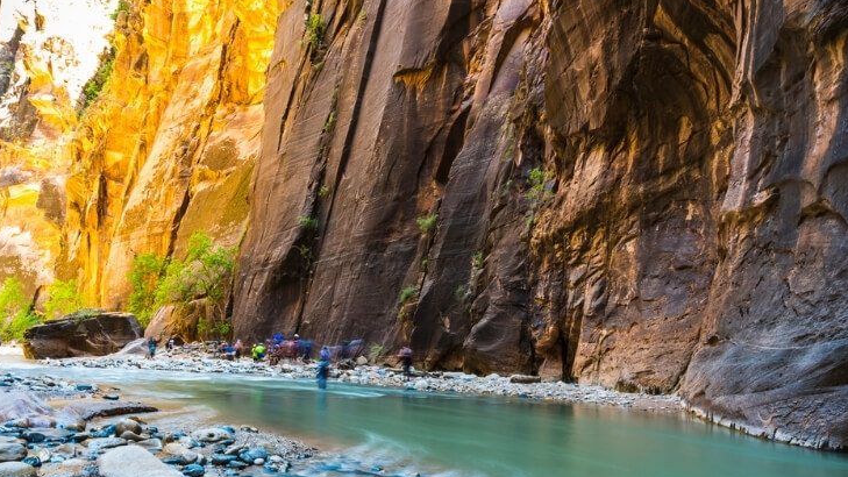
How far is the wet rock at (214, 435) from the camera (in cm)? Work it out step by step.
Opposite edges: (190, 437), (232, 434)
Real size ≈ 37.8 cm
Apparent size = sqrt((232 - 190)^2 + (437 - 434)^2) = 42 px
Focal length ≈ 610 px
Depth = focal length * real size / apparent size = 610 * 37.8 / 42 = 549.0 cm
